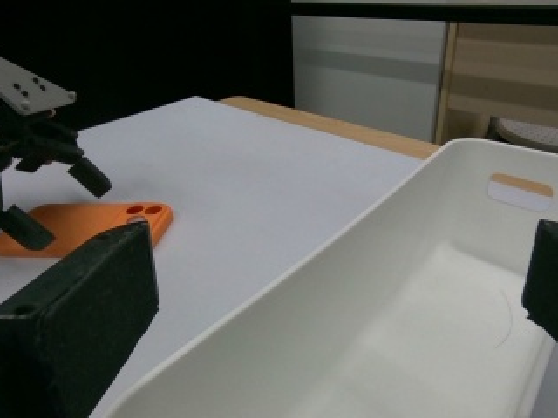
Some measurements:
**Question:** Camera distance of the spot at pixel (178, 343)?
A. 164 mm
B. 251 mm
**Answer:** B

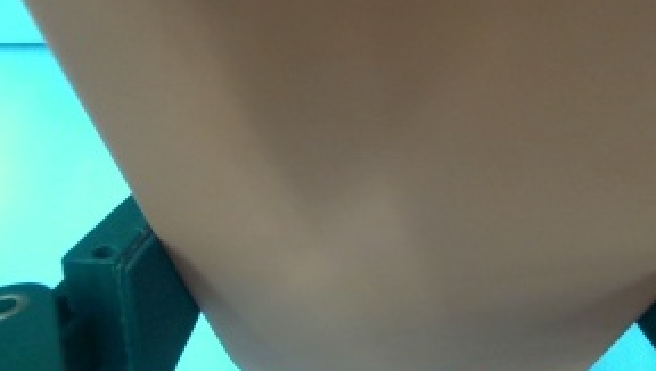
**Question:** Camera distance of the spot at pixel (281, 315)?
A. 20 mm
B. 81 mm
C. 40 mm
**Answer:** B

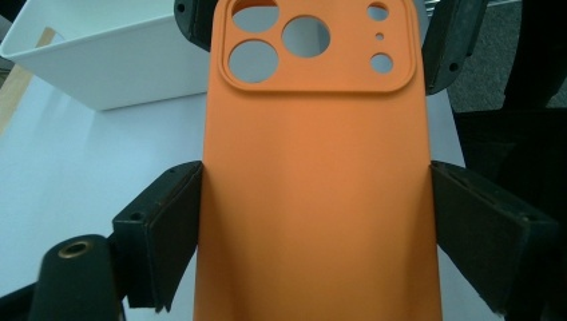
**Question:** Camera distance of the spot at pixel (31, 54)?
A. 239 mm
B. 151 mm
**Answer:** A

